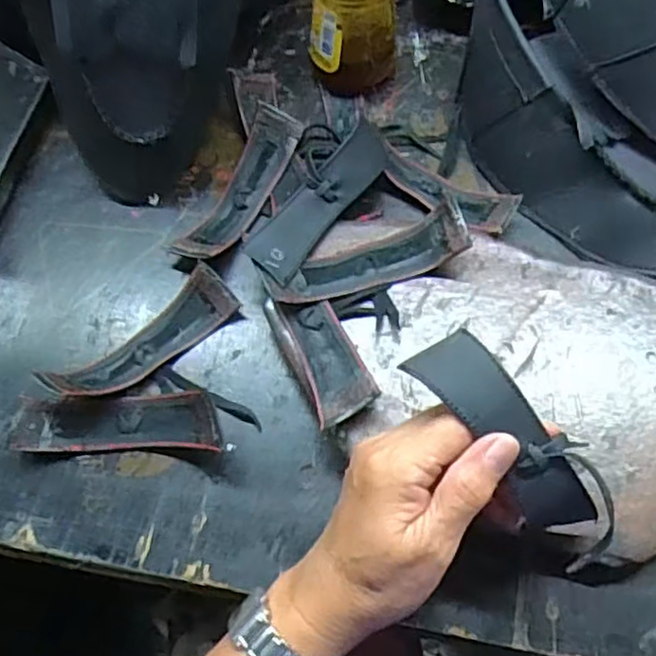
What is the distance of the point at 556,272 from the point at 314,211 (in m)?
0.153

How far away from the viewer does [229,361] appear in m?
0.408

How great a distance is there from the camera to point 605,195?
41.5 cm

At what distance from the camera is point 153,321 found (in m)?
0.418

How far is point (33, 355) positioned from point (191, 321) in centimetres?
10.0

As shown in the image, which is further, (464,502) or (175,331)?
(175,331)

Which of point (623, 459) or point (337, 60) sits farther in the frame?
point (337, 60)

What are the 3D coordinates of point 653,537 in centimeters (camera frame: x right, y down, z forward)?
(16.6, 10.7, 33.9)

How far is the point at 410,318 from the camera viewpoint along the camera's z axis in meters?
0.396

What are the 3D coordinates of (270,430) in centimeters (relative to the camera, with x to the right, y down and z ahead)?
(-3.4, 6.0, 39.0)

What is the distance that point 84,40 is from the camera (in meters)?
0.379

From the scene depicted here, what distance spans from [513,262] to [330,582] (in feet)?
0.725

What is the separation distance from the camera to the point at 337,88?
1.619 feet

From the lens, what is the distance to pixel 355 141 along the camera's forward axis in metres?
0.420

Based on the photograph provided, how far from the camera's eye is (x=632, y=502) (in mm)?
346

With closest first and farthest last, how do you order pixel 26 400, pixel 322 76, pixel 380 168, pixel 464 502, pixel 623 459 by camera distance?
1. pixel 464 502
2. pixel 623 459
3. pixel 26 400
4. pixel 380 168
5. pixel 322 76

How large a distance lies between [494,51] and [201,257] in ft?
0.766

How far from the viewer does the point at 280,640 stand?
11.95 inches

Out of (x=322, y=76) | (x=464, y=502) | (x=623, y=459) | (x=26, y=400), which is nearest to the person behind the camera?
(x=464, y=502)

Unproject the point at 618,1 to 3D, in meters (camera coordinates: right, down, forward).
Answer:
(0.165, -0.186, 0.377)

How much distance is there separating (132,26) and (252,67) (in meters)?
0.145

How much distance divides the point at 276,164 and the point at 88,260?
143 mm

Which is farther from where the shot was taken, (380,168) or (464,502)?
(380,168)
